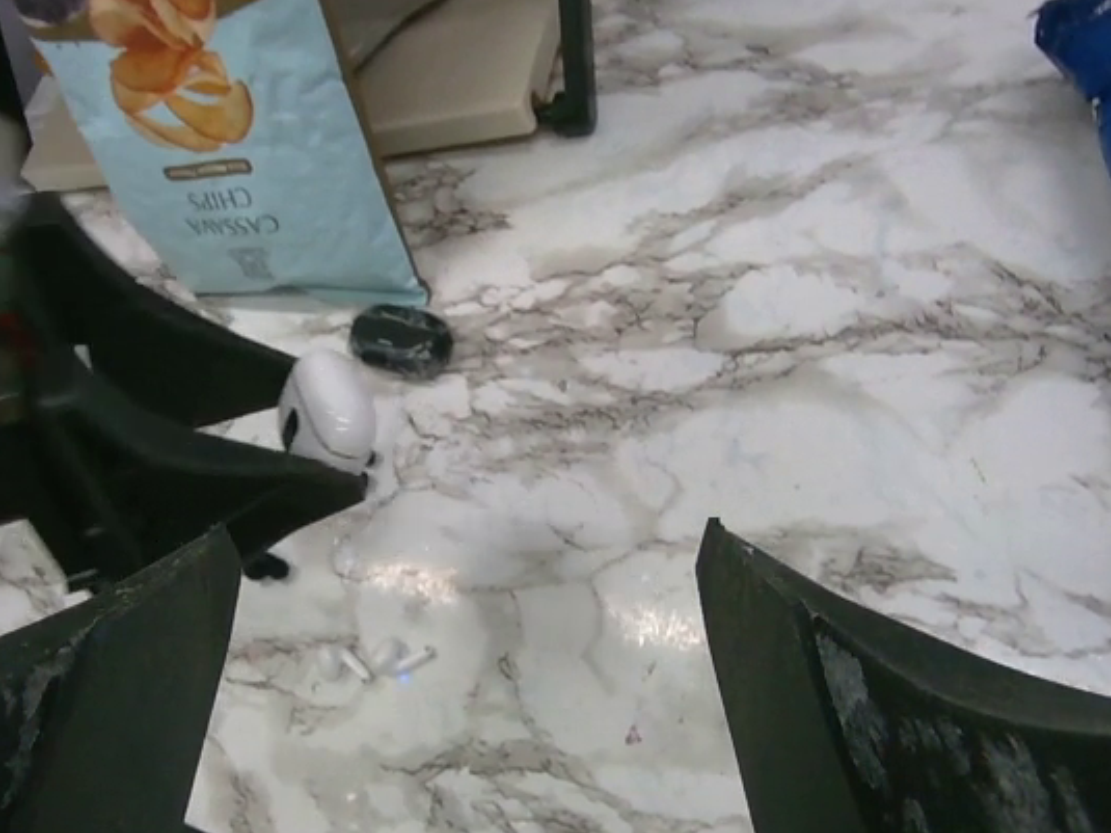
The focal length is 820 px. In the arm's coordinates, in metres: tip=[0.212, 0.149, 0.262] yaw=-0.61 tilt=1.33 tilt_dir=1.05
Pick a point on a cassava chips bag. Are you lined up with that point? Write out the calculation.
Cassava chips bag: at (190, 52)
Going straight down, the gripper lands at: (688, 713)
Offset right in the picture: about -0.190 m
Offset up in the picture: about 0.316 m
Picture right, in the arm's axes = (cos(yaw), sin(yaw)) = (cos(-0.61), sin(-0.61)) = (0.820, -0.573)
Picture up, in the arm's axes = (-sin(yaw), cos(yaw)) = (0.573, 0.820)
Move = offset right * picture right + offset up * picture up = -0.190 * (0.820, -0.573) + 0.316 * (0.573, 0.820) = (0.025, 0.368) m
New position = tip + move = (0.212, 0.149) + (0.025, 0.368) = (0.237, 0.517) m
Length of the move = sqrt(0.025^2 + 0.368^2) = 0.369 m
Lined up (within 0.02 m)? 0.369 >= 0.02, so no
